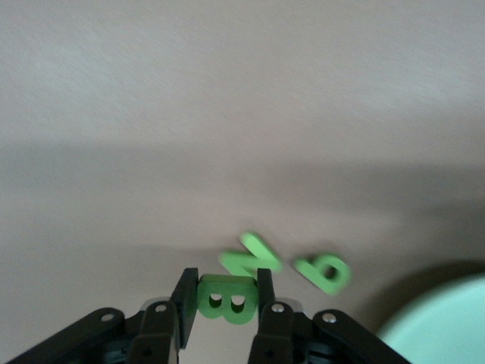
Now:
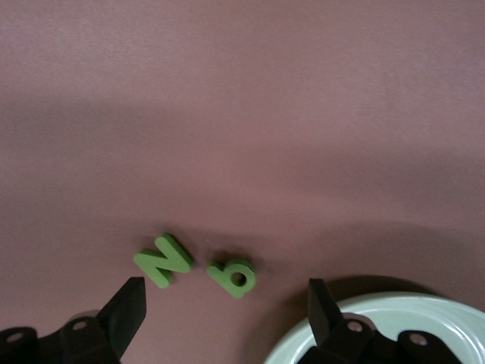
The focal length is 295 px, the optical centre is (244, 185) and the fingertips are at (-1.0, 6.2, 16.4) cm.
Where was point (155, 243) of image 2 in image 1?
[243, 243]
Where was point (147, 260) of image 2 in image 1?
[234, 260]
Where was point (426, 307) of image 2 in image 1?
out of view
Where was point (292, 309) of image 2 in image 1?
[387, 303]
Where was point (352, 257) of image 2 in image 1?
[447, 241]
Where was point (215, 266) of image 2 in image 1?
[304, 260]
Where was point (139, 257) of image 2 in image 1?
[224, 257]
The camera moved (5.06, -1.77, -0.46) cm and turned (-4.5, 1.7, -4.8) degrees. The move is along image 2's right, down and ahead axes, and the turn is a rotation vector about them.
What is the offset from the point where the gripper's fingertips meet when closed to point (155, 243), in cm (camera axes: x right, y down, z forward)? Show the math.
Match in image 1: (243, 243)
Lens distortion: small
Without the rotation = (243, 243) rotated by (4.5, -1.7, 4.8) degrees = (230, 219)
Shift in x = 230 - 155 = 75 px
Pixels from centre = 230 - 244 = -14 px
Depth = (focal length * move right - pixels from centre * move ahead) / shift = (295 * 5.06 - (-14) * (-0.46)) / 75 = (1492.7 - 6.44) / 75 = 1486.26 / 75 = 19.8 cm
Right of the camera = (x - centre x) * depth / focal length = (155 - 244) * 19.8 / 295 = -6.0 cm
Down from the camera = (y - centre y) * depth / focal length = (243 - 185) * 19.8 / 295 = 3.9 cm
From the fingertips = (right, down, depth) - fingertips = (-6.0, 3.9, 19.8) - (-1.0, 6.2, 16.4) = (-5.0, -2.3, 3.4) cm
If I closed now, would that point be between the fingertips? no
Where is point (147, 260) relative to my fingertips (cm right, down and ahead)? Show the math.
Match in image 1: (234, 260)
Lens distortion: small
Without the rotation = (234, 260) rotated by (4.5, -1.7, 4.8) degrees = (220, 234)
Shift in x = 220 - 147 = 73 px
Pixels from centre = 220 - 244 = -24 px
Depth = (focal length * move right - pixels from centre * move ahead) / shift = (295 * 5.06 - (-24) * (-0.46)) / 73 = (1492.7 - 11.04) / 73 = 1481.66 / 73 = 20.3 cm
Right of the camera = (x - centre x) * depth / focal length = (147 - 244) * 20.3 / 295 = -6.7 cm
Down from the camera = (y - centre y) * depth / focal length = (260 - 185) * 20.3 / 295 = 5.2 cm
From the fingertips = (right, down, depth) - fingertips = (-6.7, 5.2, 20.3) - (-1.0, 6.2, 16.4) = (-5.7, -1.0, 3.9) cm
If I closed now, would that point be between the fingertips? no
